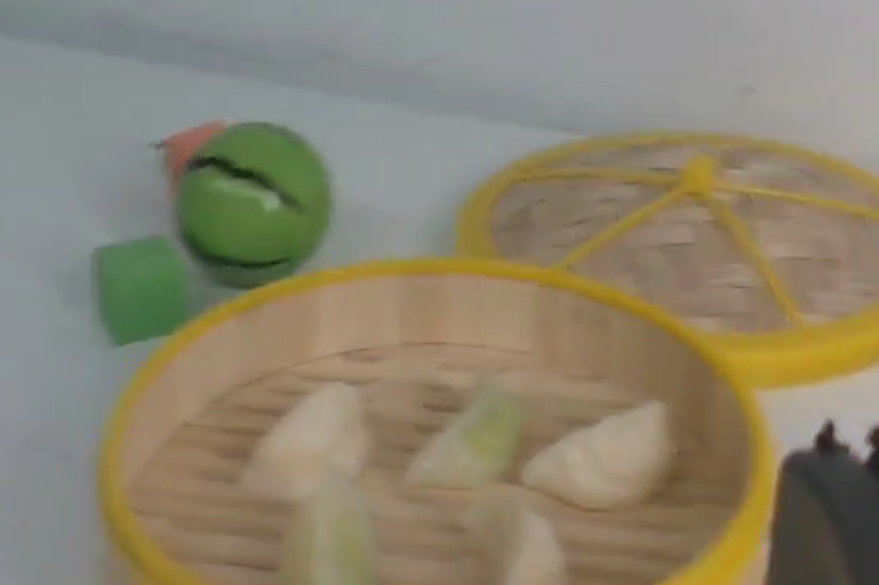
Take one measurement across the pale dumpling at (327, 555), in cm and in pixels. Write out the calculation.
True size: about 3.0 cm
Opposite edges: (280, 557), (371, 554)
Size in pixels = sqrt((371 - 280)^2 + (557 - 554)^2) = 91 px
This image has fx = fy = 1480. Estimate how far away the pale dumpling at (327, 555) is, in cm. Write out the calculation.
Depth = focal length * true size / size in pixels = 1480 * 3.0 / 91 = 48.8 cm
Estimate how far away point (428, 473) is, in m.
0.516
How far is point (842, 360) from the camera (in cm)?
61.0
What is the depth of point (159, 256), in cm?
66.8
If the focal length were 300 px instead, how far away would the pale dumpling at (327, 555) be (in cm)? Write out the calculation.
Depth = focal length * true size / size in pixels = 300 * 3.0 / 91 = 9.9 cm
